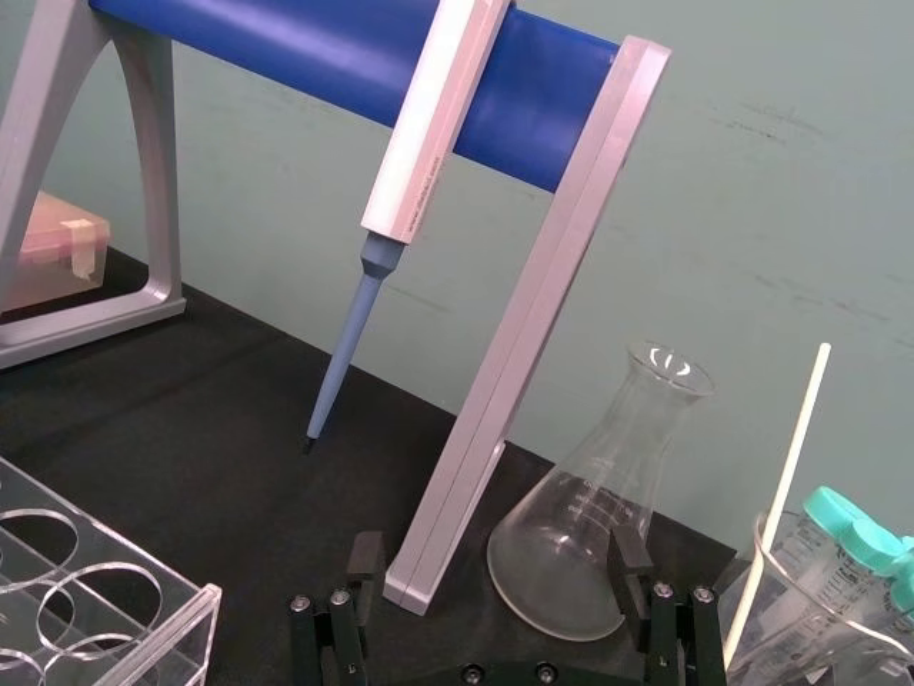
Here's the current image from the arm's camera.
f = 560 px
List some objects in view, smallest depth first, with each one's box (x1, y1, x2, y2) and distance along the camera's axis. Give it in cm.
- pipette: [304, 0, 510, 453], 21.9 cm
- glass beaker: [727, 513, 914, 686], 24.7 cm
- glass beaker: [487, 342, 713, 642], 27.9 cm

